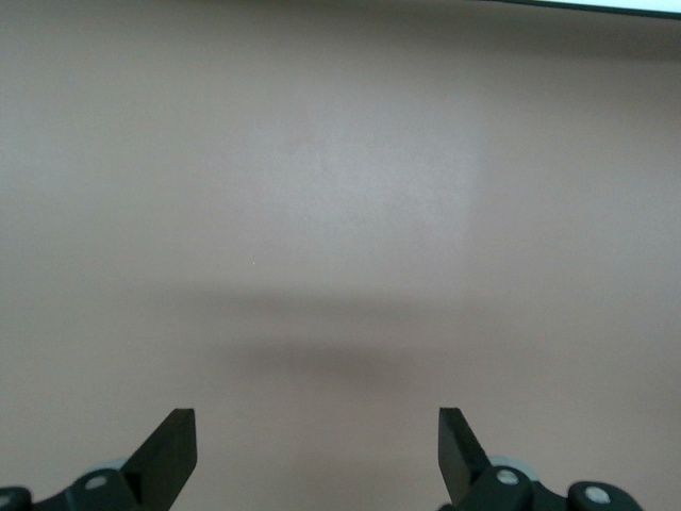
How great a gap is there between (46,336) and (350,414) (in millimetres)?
424

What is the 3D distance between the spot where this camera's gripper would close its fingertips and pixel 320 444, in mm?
441

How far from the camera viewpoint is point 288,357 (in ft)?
1.82

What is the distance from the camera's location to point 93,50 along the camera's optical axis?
53.0cm

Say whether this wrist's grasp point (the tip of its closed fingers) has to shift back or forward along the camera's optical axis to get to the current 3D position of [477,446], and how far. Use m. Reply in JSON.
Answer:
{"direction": "back", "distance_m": 0.044}

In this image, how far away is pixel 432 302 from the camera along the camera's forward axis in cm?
55.2

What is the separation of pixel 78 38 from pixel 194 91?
16.3 centimetres

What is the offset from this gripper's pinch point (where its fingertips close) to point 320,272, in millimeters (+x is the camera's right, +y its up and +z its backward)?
(-20, 47, -385)

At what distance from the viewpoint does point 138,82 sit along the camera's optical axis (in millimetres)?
533

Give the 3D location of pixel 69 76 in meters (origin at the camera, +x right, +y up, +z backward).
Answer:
(-0.357, 0.239, -0.532)

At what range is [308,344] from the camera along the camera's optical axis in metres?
0.55

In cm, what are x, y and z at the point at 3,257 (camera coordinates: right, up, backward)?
(-45.3, 0.4, -54.4)

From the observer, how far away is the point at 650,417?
1.845 feet

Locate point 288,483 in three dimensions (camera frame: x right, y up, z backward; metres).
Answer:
(-0.076, -0.308, -0.564)

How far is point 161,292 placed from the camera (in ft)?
1.80

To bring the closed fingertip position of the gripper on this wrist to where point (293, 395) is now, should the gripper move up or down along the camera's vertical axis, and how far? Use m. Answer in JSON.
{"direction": "down", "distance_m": 0.121}

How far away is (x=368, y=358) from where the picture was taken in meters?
0.56

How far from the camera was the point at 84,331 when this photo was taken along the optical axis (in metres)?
0.55

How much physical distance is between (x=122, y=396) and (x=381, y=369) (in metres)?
0.35

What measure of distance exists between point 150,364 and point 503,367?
18.83 inches

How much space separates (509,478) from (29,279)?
25.26 inches

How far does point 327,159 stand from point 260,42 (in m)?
0.17
